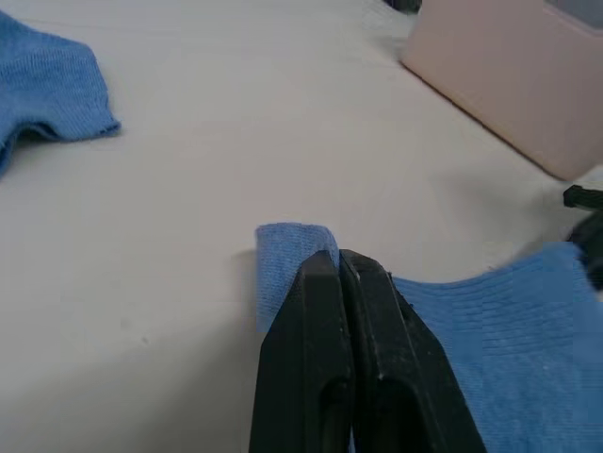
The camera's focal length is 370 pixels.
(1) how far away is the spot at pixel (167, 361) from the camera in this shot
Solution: 4.2 in.
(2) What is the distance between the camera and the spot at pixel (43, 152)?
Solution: 5.7 in.
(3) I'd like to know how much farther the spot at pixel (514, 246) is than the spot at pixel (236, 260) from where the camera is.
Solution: 3.3 in.
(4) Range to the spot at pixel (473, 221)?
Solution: 8.8 in.
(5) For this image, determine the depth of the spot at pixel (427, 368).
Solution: 2.4 in.
